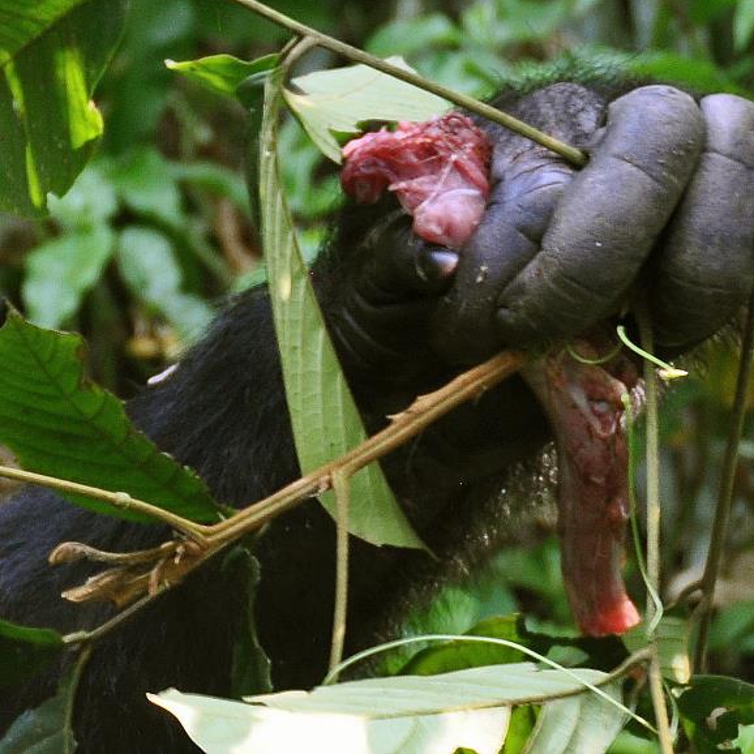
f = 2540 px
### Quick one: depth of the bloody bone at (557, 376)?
28.2 inches

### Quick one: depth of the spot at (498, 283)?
28.2 inches

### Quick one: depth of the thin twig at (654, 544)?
26.2 inches

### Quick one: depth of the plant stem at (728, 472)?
28.7 inches

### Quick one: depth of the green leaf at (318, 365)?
27.0 inches

